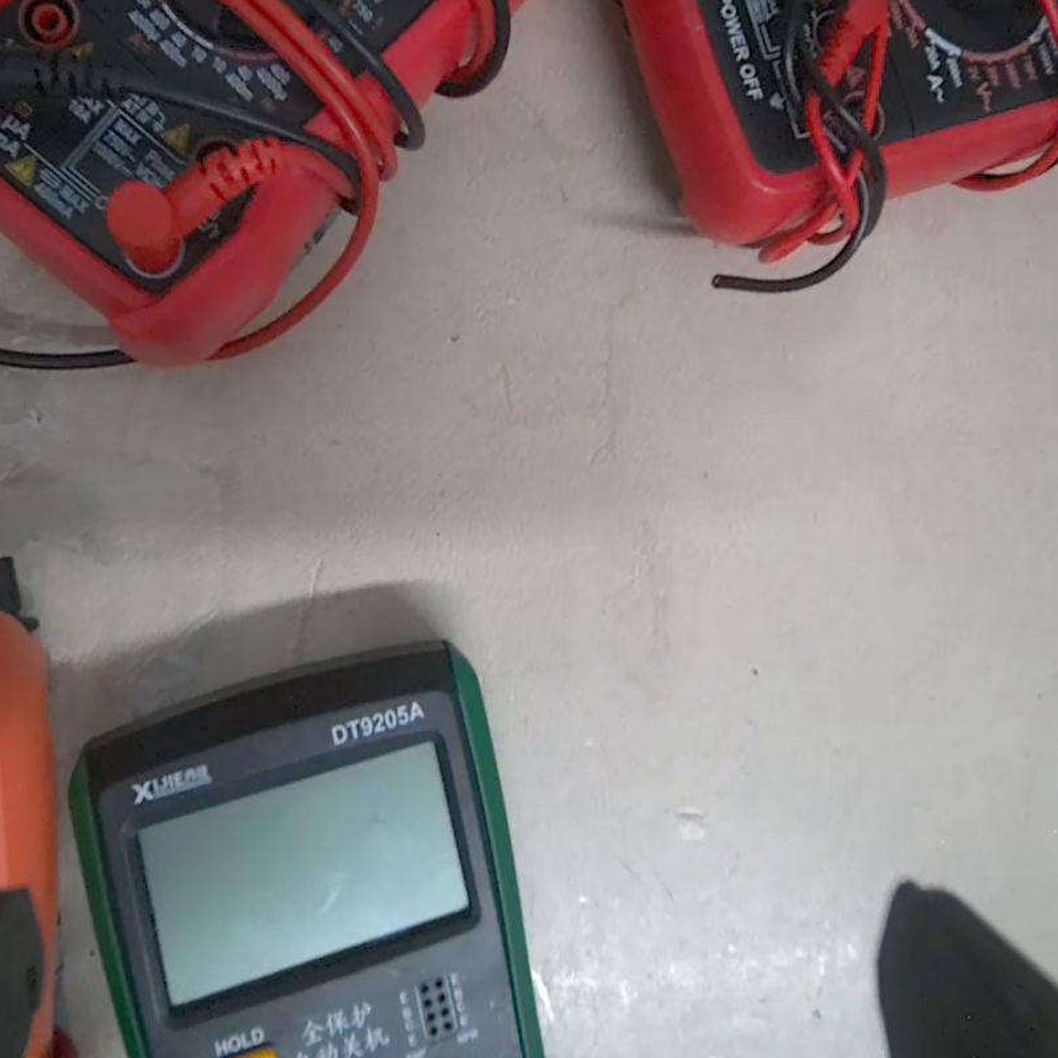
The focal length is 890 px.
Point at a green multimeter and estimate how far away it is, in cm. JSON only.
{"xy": [288, 821], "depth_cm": 18.0}
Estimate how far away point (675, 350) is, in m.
0.228
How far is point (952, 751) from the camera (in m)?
0.230
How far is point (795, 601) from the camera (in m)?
0.226
